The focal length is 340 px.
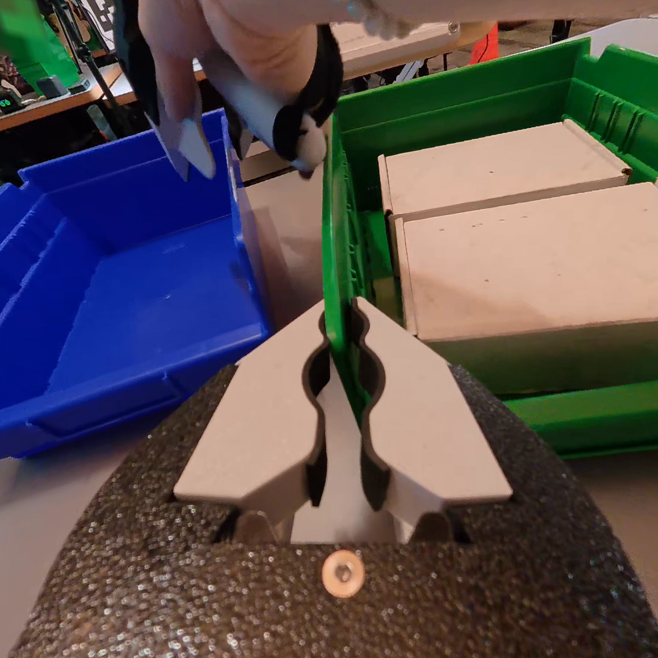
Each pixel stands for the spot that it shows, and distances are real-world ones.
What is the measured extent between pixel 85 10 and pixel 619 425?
8.726 ft

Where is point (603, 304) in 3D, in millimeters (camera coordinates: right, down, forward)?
(122, -11, 146)

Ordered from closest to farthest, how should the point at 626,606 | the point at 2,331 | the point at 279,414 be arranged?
the point at 626,606 → the point at 279,414 → the point at 2,331

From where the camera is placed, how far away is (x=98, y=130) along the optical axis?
1.822 m

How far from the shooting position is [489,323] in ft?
0.505

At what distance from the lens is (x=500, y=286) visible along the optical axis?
169mm

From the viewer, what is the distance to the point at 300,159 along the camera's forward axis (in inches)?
8.06

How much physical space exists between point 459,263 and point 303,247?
0.190 m

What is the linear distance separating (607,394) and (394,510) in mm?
106

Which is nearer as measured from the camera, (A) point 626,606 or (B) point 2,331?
(A) point 626,606

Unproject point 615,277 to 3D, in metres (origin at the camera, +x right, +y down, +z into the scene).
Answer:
(0.134, -0.024, 0.154)

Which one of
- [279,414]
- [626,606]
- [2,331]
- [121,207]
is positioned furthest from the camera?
[121,207]

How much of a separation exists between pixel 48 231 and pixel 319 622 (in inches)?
17.39

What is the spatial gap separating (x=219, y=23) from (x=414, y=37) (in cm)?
36.2

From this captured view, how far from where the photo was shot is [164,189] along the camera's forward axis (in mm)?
397

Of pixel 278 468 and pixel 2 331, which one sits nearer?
pixel 278 468

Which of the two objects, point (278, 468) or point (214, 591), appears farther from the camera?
point (278, 468)

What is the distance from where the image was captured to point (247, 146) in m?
0.318

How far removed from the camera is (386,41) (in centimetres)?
40.0

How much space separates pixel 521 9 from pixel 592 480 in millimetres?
180

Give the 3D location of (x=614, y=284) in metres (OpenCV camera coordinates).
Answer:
(0.132, -0.020, 0.152)

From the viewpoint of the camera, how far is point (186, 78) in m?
0.208

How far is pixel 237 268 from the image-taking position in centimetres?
34.2
